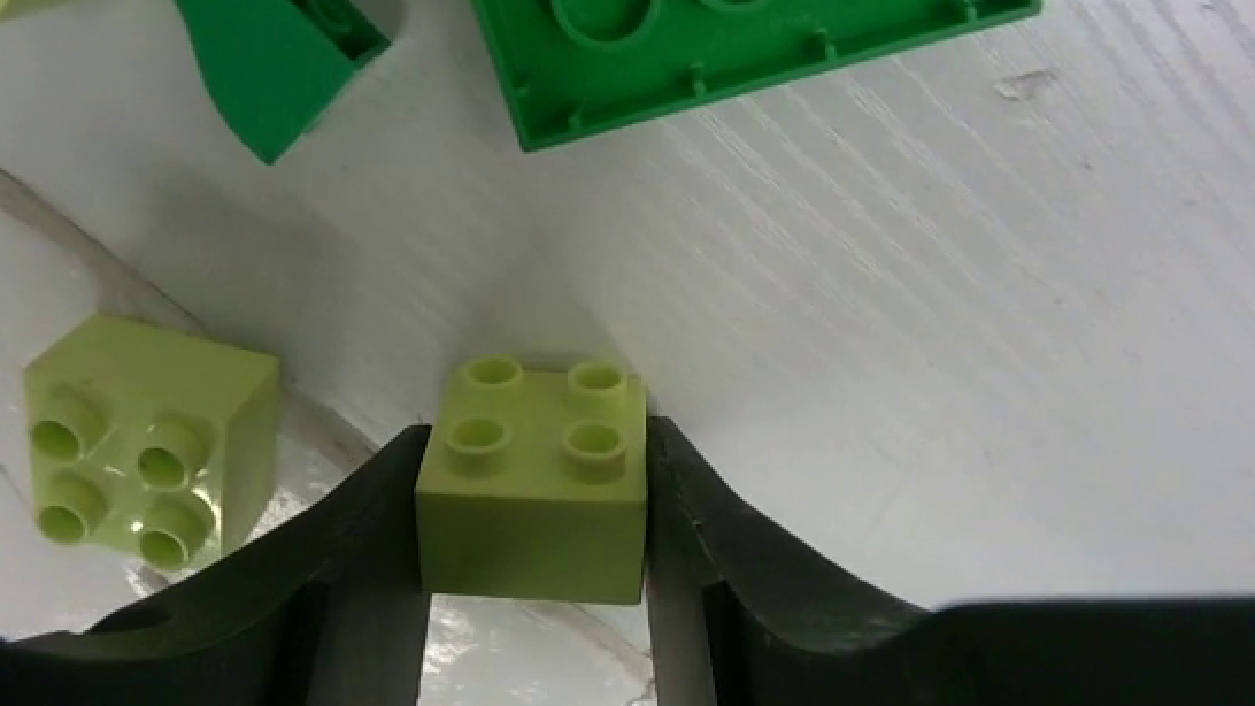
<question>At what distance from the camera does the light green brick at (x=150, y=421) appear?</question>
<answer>13.3 cm.</answer>
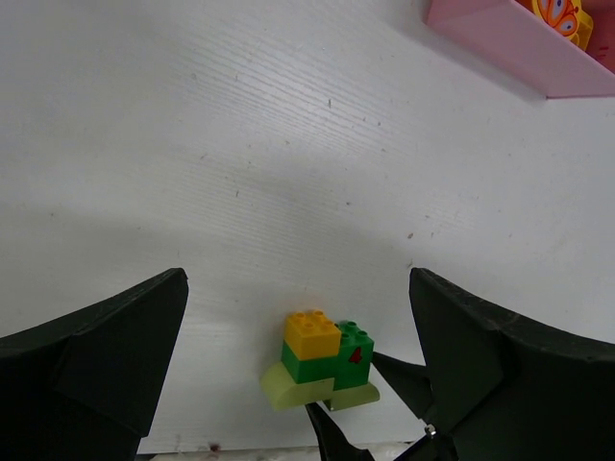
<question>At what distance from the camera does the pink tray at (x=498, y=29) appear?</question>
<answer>24.5 cm.</answer>
